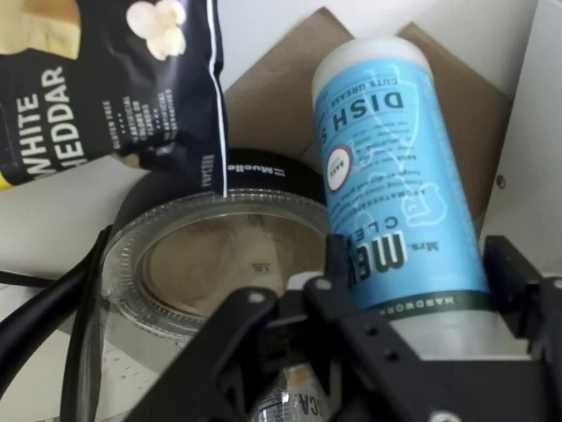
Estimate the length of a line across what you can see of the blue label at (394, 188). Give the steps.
Actual span ≈ 5.3 cm
Opposite edges: (328, 207), (457, 171)
Span in the image = √((457 - 328)² + (207 - 171)²) = 134 px
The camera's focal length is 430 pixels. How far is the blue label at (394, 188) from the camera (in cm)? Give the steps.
Depth = focal length × actual span / span in the image = 430 × 5.3 / 134 = 17.0 cm
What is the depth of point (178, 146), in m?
0.165
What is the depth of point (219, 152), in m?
0.185
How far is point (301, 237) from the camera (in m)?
0.226
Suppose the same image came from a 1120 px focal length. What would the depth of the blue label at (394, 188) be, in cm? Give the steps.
Depth = focal length × actual span / span in the image = 1120 × 5.3 / 134 = 44.3 cm
